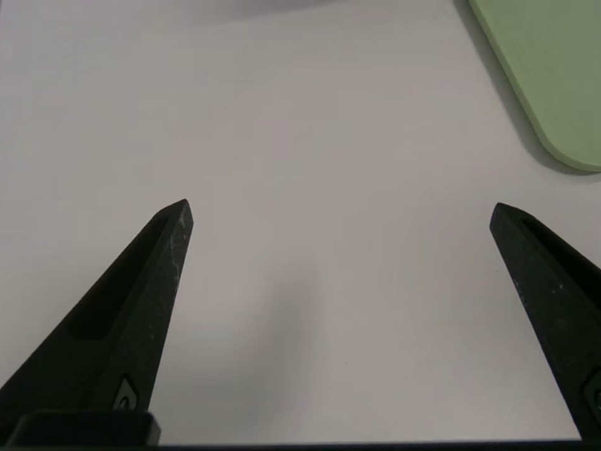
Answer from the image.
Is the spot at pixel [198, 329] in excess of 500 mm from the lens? No
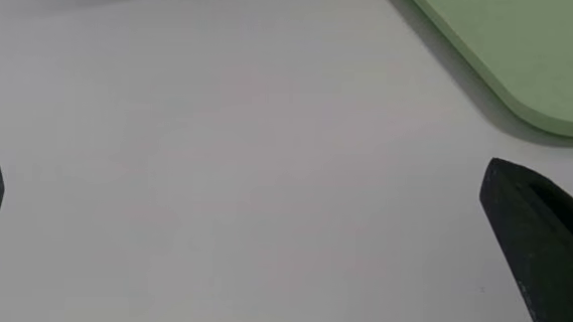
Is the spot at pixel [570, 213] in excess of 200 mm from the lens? No
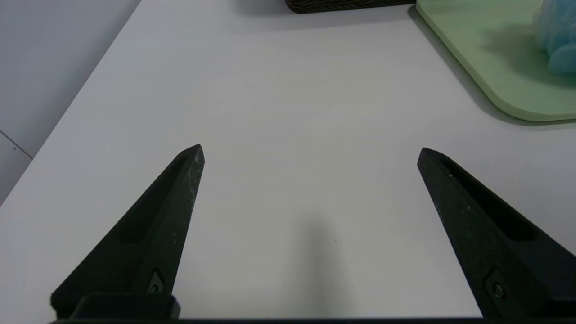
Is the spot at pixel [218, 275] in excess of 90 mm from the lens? Yes
